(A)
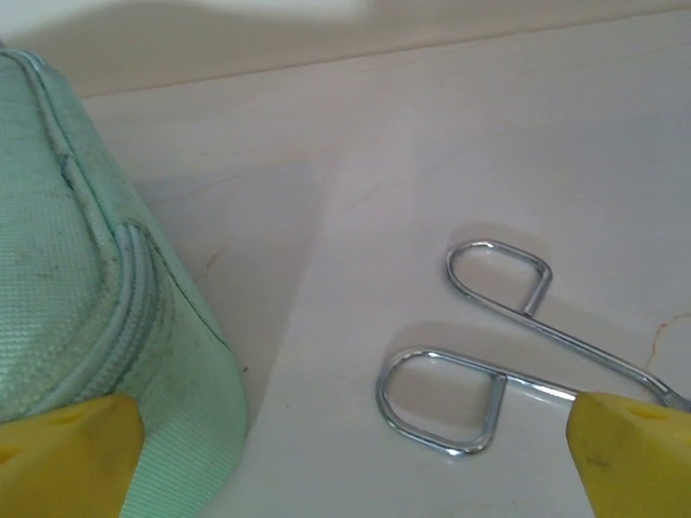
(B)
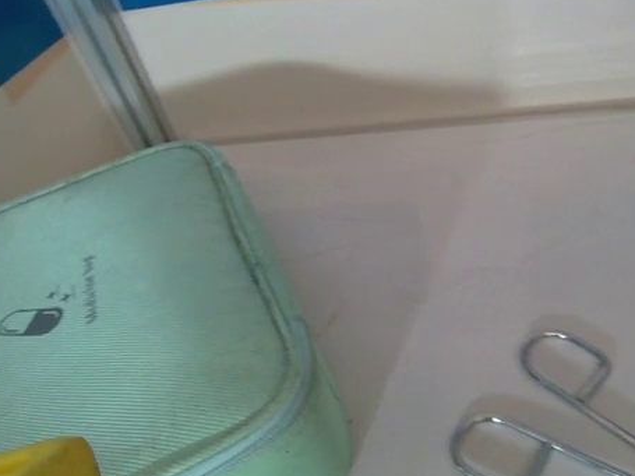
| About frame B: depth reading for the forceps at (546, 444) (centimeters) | 27 |
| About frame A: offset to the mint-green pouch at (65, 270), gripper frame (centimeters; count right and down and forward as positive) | -7, -2, +2 |
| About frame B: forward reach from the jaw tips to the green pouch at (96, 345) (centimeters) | 14 |
